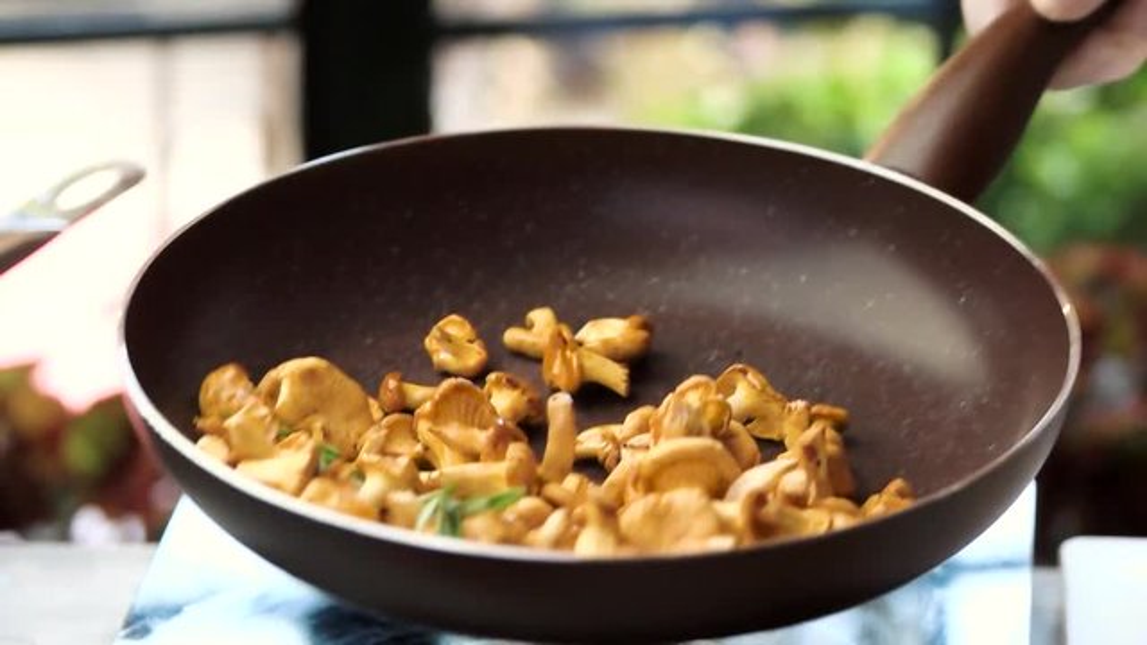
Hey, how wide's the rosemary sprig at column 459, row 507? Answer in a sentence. The estimated width of the rosemary sprig at column 459, row 507 is 0.014 m.
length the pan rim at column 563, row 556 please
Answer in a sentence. Taking its longest dimension, the pan rim at column 563, row 556 measures about 0.255 m.
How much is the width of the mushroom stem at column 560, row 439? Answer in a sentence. The real width of the mushroom stem at column 560, row 439 is roughly 0.009 m.
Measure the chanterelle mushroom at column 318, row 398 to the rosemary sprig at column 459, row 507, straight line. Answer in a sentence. As the crow flies, the chanterelle mushroom at column 318, row 398 to the rosemary sprig at column 459, row 507 is 0.105 m.
